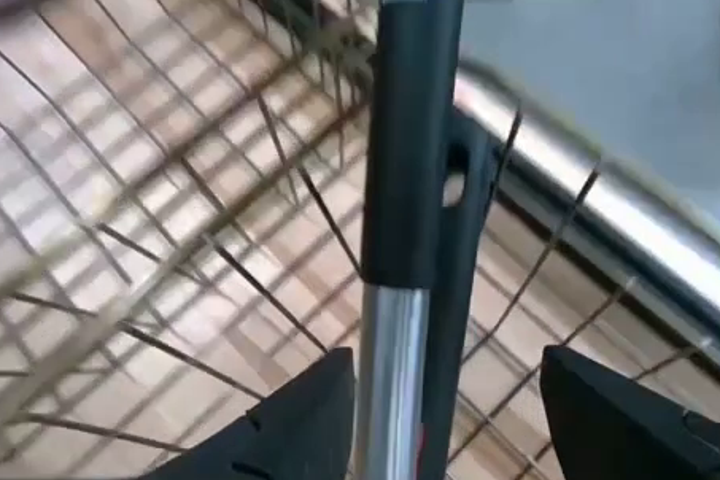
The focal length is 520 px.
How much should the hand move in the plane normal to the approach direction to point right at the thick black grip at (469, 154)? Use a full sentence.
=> The in-plane displacement from the gripper axis to the thick black grip at (469, 154) amounts to 0.6 cm right and 3.9 cm up.
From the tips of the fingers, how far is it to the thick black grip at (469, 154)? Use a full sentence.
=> From the fingertips, the distance to the thick black grip at (469, 154) comes to 5.6 cm.
